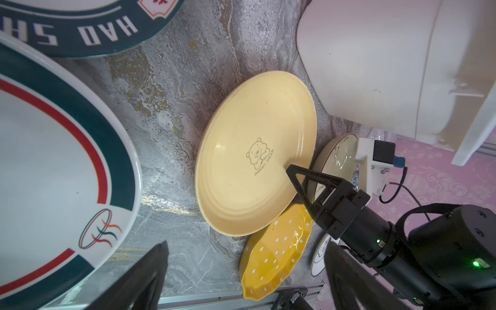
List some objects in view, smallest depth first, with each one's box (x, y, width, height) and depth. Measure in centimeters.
- dark teal plate: [0, 0, 184, 58]; 9.9 cm
- yellow polka dot bowl: [239, 204, 74, 97]; 33.8 cm

